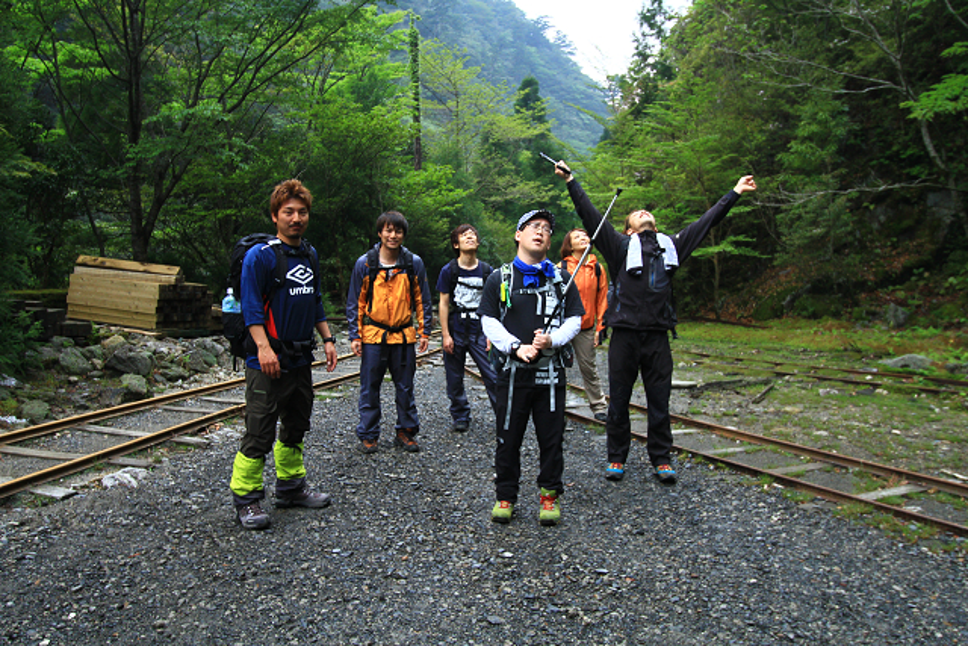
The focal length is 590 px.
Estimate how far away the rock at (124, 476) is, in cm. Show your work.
Opposite edges: (102, 478), (146, 477)
Actual size ≈ 33.3 cm
Apparent size = √((146 − 102)² + (478 − 477)²) = 44 px
Distance from the camera = focal length × actual size / apparent size = 590 × 33.3 / 44 = 446.5 cm
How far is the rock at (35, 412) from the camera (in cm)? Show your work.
Opposite edges: (19, 411), (50, 411)
Actual size ≈ 33.7 cm
Apparent size = 50 − 19 = 31 px
Distance from the camera = focal length × actual size / apparent size = 590 × 33.7 / 31 = 641.4 cm
